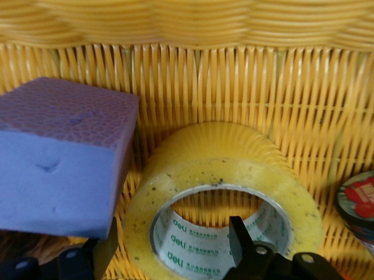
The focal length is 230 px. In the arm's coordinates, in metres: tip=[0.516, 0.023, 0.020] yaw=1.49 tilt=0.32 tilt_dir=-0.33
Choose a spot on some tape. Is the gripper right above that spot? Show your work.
Tape: at (222, 169)
Where the gripper would land: (174, 214)
Error right in the picture ≈ 0.030 m
Error up in the picture ≈ 0.066 m
Picture right, in the arm's axes = (cos(yaw), sin(yaw)) = (cos(1.49), sin(1.49)) = (0.081, 0.997)
Picture up, in the arm's axes = (-sin(yaw), cos(yaw)) = (-0.997, 0.081)
Move = error right × picture right + error up × picture up = 0.030 × (0.081, 0.997) + 0.066 × (-0.997, 0.081) = (-0.063, 0.035) m
Goal = tip + move = (0.516, 0.023) + (-0.063, 0.035) = (0.453, 0.058) m
Distance to move = √((-0.063)² + 0.035²) = 0.072 m
Lined up (within 0.02 m)? 0.072 ≥ 0.02, so no
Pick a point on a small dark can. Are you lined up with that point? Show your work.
Small dark can: at (359, 203)
Where the gripper would land: (174, 214)
Error right in the picture ≈ 0.118 m
Error up in the picture ≈ 0.028 m
Picture right, in the arm's axes = (cos(yaw), sin(yaw)) = (cos(1.49), sin(1.49)) = (0.081, 0.997)
Picture up, in the arm's axes = (-sin(yaw), cos(yaw)) = (-0.997, 0.081)
Move = error right × picture right + error up × picture up = 0.118 × (0.081, 0.997) + 0.028 × (-0.997, 0.081) = (-0.018, 0.120) m
Goal = tip + move = (0.516, 0.023) + (-0.018, 0.120) = (0.498, 0.143) m
Distance to move = √((-0.018)² + 0.120²) = 0.121 m
Lined up (within 0.02 m)? 0.121 ≥ 0.02, so no
